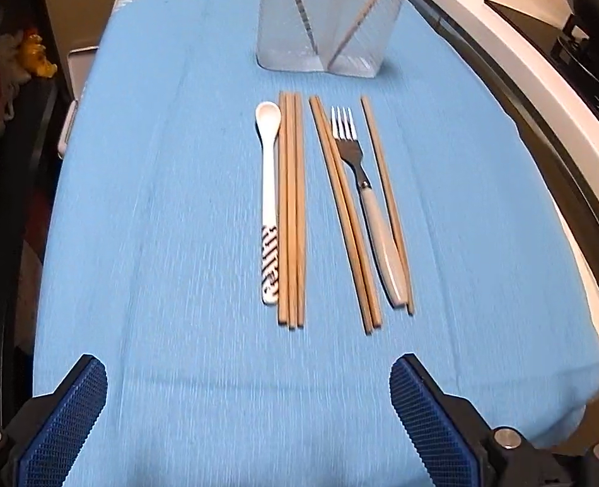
Question: Can you tell how far point (371, 436) is from the camera? Spell it out.
Answer: Twenty-two centimetres

Question: Where along the depth axis is point (173, 437), counting from the camera? Spell it out.
Answer: Nineteen centimetres

Question: Is point (217, 480) further back in the scene than point (116, 277)? (yes/no)
Answer: No

